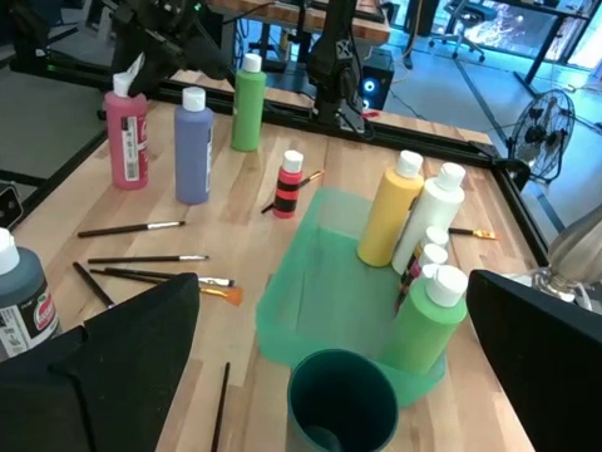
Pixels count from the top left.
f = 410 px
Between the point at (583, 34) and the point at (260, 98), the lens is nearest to the point at (260, 98).
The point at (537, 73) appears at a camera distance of 4.64 m.
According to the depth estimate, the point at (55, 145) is 2.16 m from the camera.
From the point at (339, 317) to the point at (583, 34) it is 5.56 m.
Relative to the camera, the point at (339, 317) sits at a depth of 0.48 m.
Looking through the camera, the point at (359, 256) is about 0.56 m away.
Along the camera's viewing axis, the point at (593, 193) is 2.76 m out.
